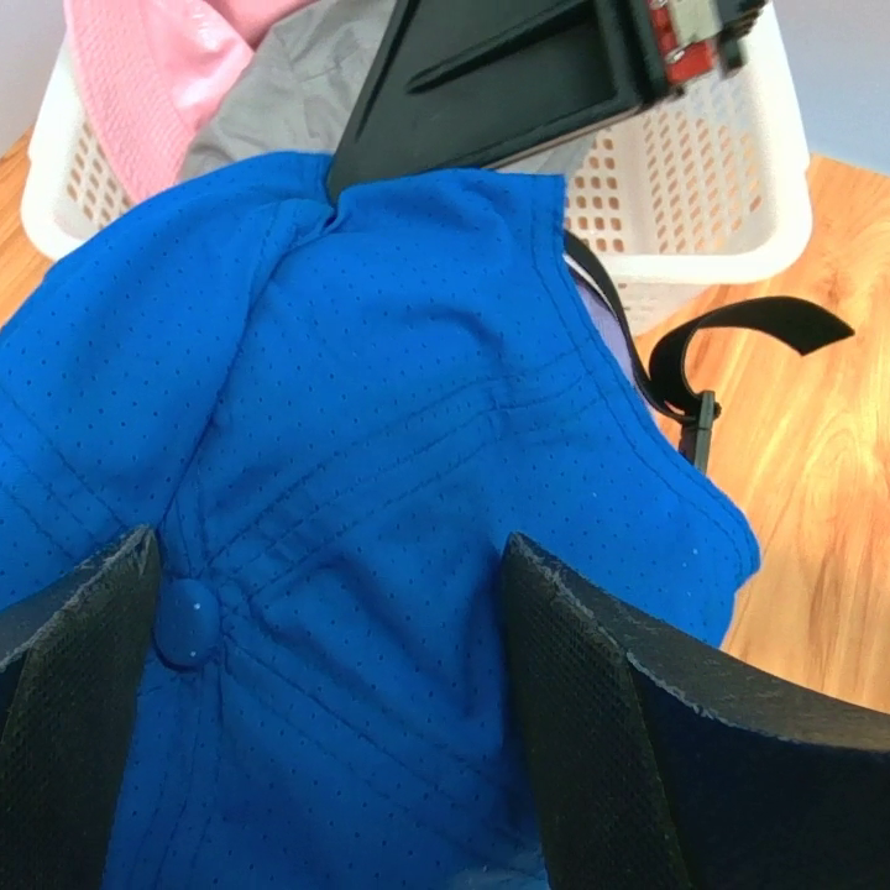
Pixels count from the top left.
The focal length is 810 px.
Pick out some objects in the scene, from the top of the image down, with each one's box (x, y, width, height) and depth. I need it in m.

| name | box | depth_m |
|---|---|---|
| pink cloth | [64, 0, 248, 201] | 0.436 |
| gray cloth | [179, 0, 414, 182] | 0.454 |
| white plastic basket | [21, 5, 791, 326] | 0.427 |

